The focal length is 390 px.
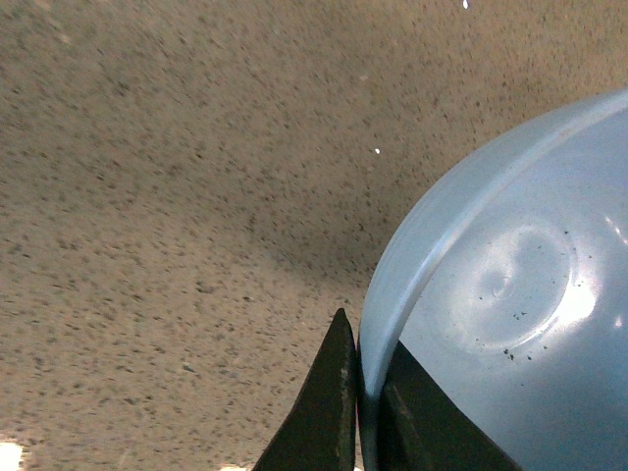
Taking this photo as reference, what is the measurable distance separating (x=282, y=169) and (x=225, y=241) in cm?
4.7

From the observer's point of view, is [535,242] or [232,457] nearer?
[535,242]

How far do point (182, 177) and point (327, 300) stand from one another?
9.4cm

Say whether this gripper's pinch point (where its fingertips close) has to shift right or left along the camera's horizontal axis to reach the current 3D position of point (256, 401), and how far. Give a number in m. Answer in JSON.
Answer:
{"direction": "left", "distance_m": 0.036}

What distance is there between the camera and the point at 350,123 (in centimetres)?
21.4

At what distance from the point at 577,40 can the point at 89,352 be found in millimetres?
358

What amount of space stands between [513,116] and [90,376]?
0.908ft

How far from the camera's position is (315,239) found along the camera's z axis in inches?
7.96

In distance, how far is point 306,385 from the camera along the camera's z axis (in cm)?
7.1

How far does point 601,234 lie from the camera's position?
13.3 cm

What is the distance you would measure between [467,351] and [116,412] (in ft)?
0.49

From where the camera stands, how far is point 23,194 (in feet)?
0.54

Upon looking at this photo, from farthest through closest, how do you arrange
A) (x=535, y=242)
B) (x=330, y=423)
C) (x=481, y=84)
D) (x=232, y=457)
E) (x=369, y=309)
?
(x=481, y=84), (x=232, y=457), (x=535, y=242), (x=369, y=309), (x=330, y=423)

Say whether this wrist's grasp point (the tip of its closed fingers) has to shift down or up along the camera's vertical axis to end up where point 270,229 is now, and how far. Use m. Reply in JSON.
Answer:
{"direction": "up", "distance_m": 0.027}

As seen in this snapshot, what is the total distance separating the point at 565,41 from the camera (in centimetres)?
27.1

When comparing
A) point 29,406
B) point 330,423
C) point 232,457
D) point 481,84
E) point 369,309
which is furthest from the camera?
point 481,84

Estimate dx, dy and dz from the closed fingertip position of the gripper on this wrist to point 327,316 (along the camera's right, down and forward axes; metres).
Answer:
(-0.002, 0.017, 0.099)

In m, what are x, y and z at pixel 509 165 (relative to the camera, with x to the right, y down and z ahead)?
(0.034, -0.013, 0.067)

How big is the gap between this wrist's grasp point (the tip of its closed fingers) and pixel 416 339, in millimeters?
43

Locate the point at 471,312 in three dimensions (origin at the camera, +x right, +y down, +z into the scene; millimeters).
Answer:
(58, 26, 142)

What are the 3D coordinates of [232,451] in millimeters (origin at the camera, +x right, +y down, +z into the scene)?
(-38, 99, 182)

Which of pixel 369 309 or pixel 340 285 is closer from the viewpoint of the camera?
pixel 369 309

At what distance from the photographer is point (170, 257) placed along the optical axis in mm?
181

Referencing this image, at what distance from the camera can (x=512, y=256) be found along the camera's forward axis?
0.456ft

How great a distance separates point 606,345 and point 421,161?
12.7cm

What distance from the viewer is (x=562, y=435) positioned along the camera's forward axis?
0.14 m

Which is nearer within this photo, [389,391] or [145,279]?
[389,391]
